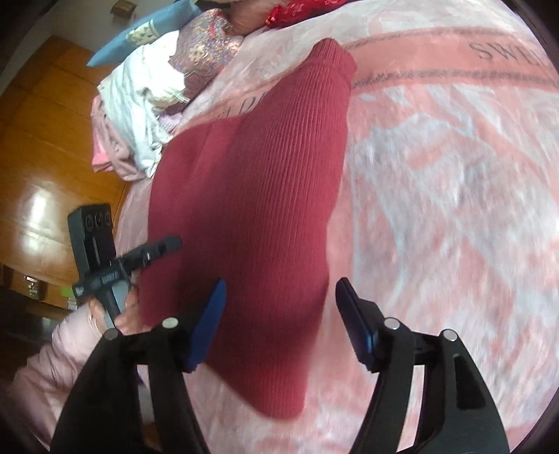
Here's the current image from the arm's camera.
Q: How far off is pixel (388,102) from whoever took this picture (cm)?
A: 15.8 cm
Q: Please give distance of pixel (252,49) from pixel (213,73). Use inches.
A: 5.4 in
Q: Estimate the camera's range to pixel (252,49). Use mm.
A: 462 mm
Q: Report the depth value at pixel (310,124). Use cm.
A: 13.0 cm
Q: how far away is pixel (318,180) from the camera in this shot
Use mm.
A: 126 mm
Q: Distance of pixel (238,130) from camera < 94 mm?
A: no
